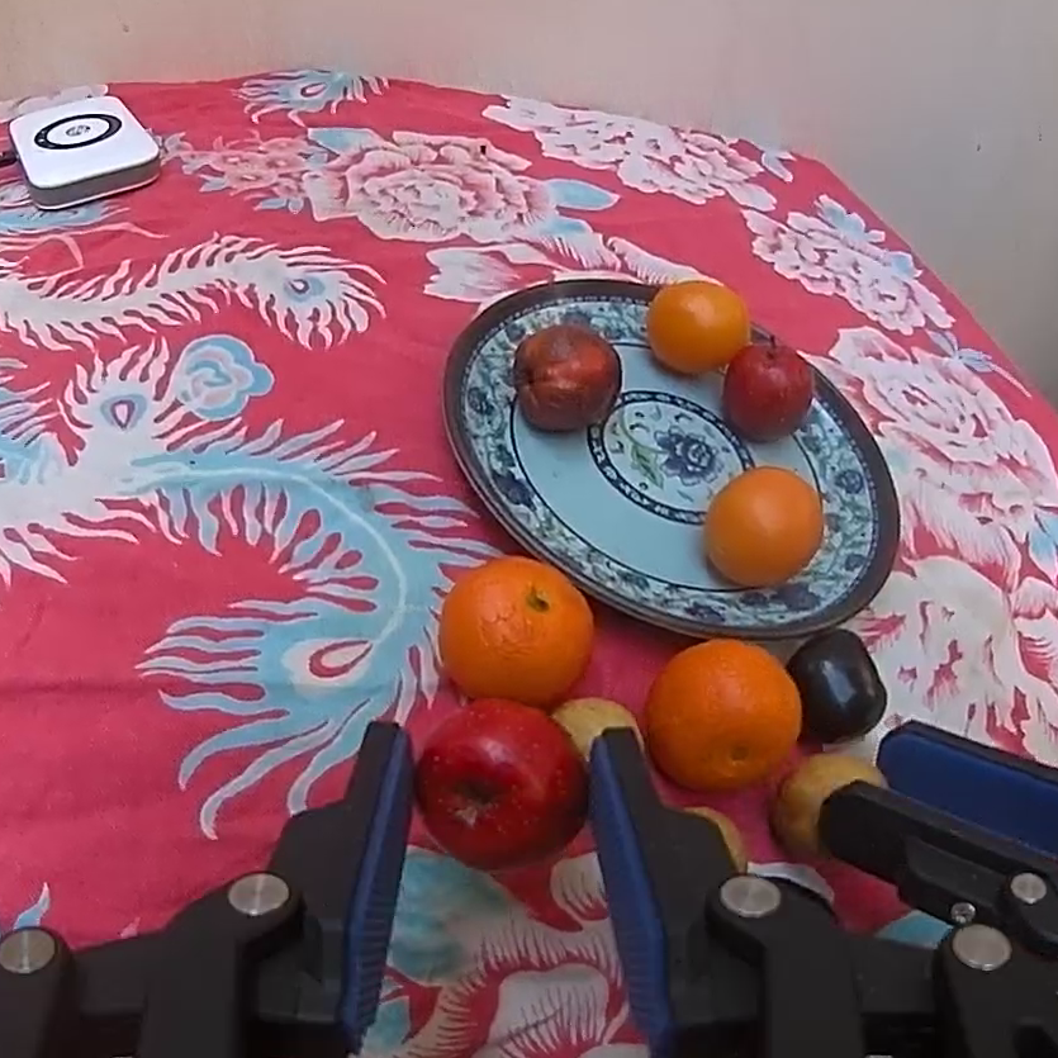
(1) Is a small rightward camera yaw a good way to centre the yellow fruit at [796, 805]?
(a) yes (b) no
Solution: a
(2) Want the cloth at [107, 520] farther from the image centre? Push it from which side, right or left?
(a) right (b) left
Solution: a
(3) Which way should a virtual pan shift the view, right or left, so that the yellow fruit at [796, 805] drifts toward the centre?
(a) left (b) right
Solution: b
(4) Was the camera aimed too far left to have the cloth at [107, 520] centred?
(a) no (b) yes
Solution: a
